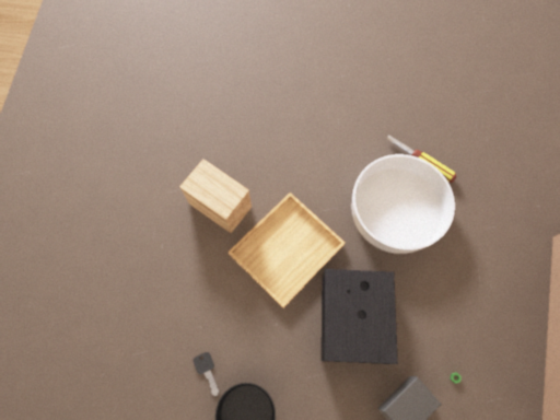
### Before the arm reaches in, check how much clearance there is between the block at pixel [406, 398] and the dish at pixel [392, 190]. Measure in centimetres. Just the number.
13.4

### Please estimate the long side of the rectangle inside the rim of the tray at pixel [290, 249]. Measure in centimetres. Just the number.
9.9

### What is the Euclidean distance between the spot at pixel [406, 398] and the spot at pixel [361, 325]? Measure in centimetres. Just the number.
8.3

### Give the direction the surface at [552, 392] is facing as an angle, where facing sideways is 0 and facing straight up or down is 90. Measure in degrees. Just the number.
0

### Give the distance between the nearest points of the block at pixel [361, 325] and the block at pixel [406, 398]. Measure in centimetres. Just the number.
2.2

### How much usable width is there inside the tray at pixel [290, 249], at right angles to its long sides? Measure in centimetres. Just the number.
8.5

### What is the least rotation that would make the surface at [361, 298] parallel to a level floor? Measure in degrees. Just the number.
0

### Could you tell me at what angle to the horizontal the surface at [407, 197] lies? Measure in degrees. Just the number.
0

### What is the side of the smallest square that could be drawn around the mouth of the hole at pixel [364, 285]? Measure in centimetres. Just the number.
1.1

